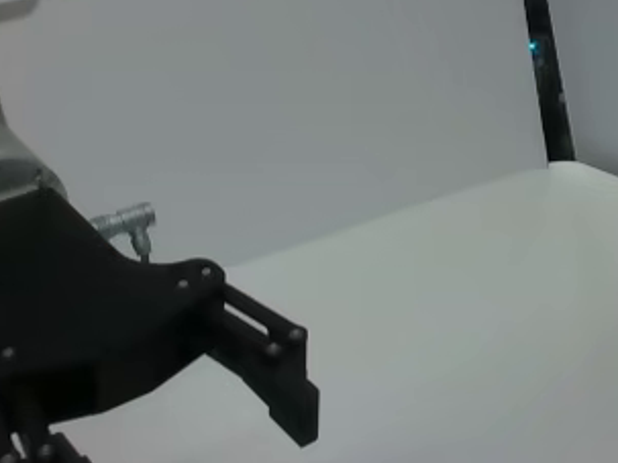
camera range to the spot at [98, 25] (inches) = 33
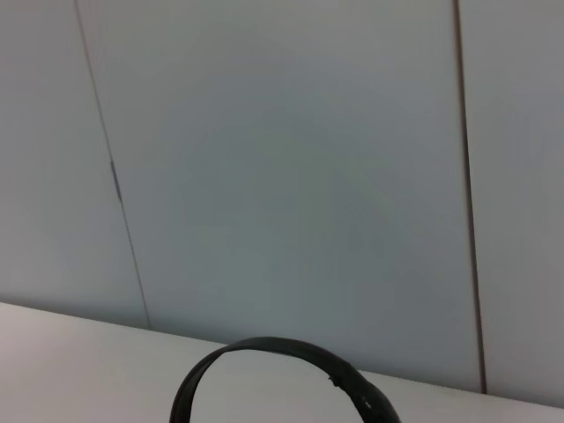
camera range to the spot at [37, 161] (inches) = 27
